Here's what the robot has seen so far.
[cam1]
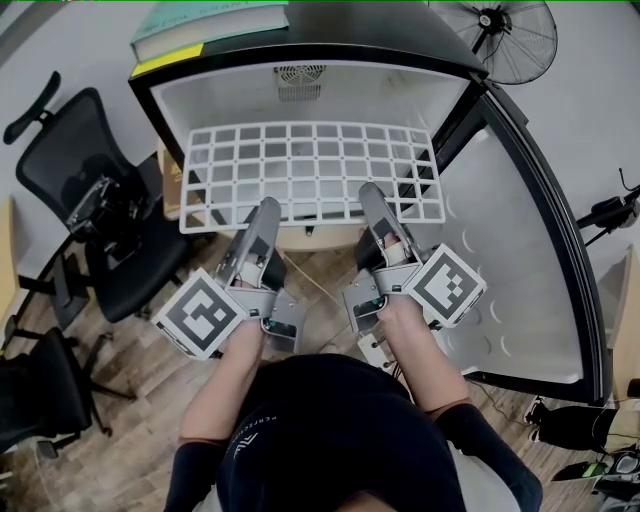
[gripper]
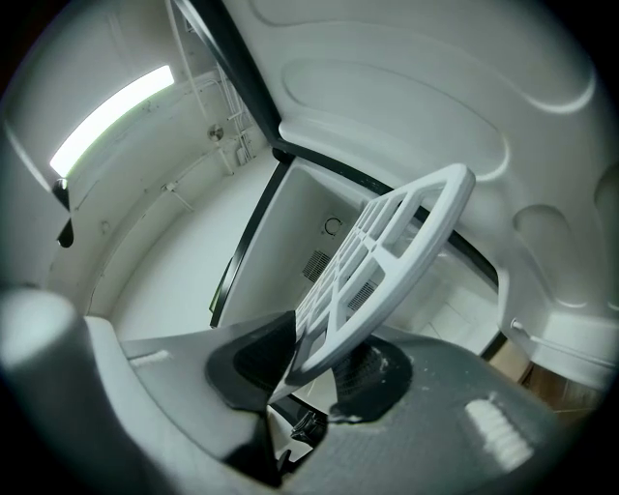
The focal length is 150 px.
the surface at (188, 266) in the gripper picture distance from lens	130.5 centimetres.
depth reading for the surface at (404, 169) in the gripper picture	7.4 centimetres.
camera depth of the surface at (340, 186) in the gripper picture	17.7 centimetres.
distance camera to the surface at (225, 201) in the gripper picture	163.9 centimetres.
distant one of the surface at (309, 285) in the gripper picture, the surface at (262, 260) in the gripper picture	The surface at (309, 285) in the gripper picture.
